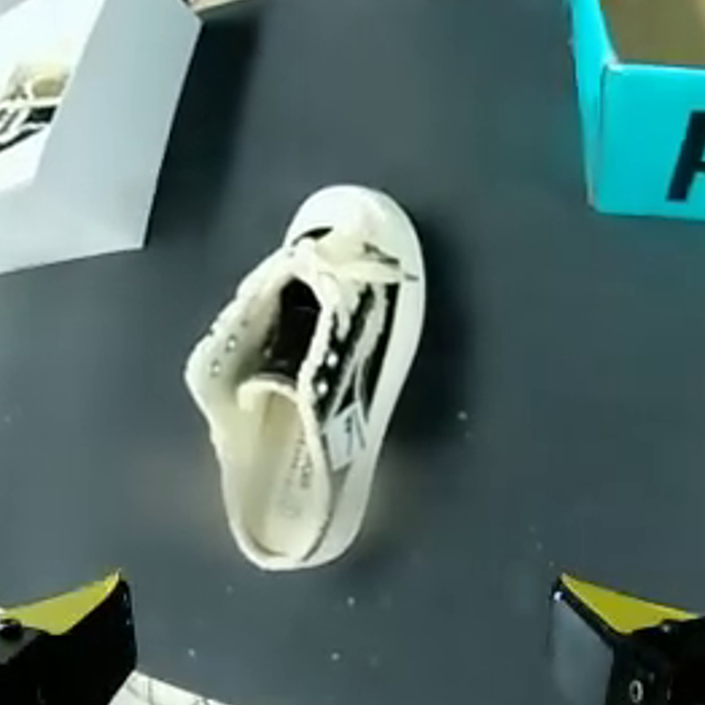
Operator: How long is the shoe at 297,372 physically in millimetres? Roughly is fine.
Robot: 246 millimeters
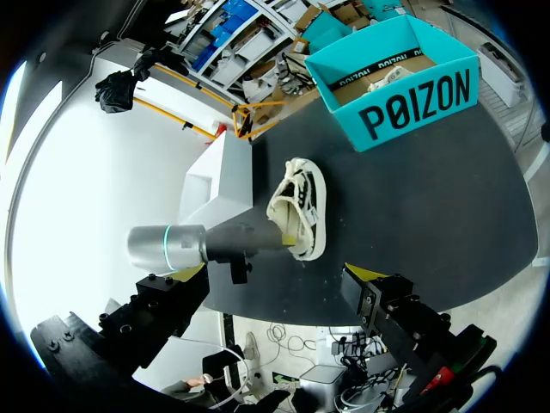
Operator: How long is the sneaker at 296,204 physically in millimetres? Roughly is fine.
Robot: 243 millimeters
